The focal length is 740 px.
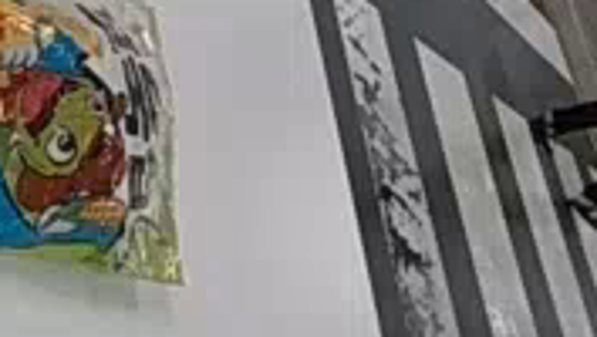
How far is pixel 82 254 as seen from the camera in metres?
0.32

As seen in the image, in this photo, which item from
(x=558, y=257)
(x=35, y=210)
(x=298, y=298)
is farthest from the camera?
(x=558, y=257)

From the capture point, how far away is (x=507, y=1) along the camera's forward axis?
18.038 ft

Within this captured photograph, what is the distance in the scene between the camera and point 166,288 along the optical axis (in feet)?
1.33

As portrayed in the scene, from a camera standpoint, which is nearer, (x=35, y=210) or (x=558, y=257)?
(x=35, y=210)

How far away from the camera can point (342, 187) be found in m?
0.62

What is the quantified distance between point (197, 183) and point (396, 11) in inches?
119.81

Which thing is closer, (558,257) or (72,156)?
(72,156)

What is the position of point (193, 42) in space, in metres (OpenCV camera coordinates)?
(-0.075, -0.089, 0.515)

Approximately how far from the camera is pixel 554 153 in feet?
16.39

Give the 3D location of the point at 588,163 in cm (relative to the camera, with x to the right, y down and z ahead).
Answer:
(202.3, -3.3, 576.3)

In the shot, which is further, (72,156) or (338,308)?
(338,308)

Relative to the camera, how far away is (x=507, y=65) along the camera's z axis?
15.585 feet

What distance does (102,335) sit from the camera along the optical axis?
1.155ft

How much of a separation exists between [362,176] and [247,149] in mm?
1995

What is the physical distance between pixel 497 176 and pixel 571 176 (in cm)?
156.6

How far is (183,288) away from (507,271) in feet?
10.33

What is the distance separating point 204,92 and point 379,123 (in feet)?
7.62

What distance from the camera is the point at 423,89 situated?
3.34 m

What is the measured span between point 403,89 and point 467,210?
586mm

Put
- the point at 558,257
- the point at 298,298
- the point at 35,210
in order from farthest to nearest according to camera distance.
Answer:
the point at 558,257
the point at 298,298
the point at 35,210

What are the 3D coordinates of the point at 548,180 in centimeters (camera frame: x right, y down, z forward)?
(139.8, 7.1, 459.4)

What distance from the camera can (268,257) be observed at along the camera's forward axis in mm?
500
